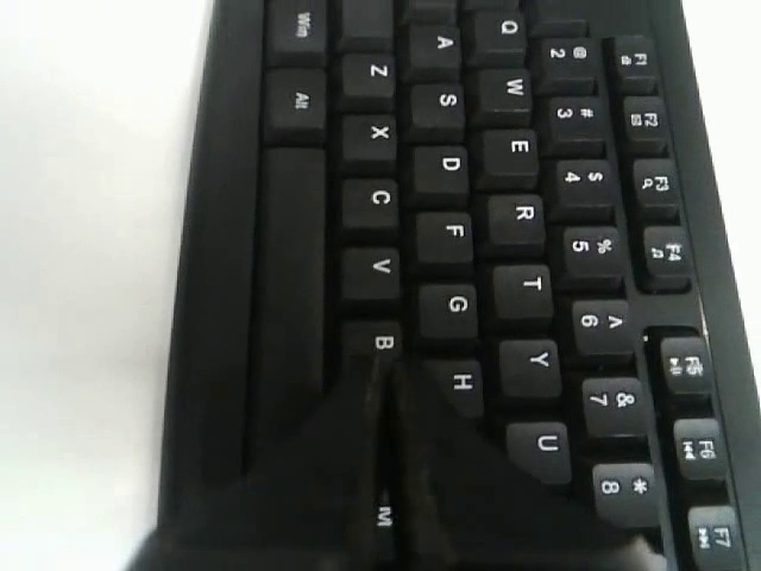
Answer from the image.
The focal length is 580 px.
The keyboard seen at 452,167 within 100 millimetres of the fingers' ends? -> Yes.
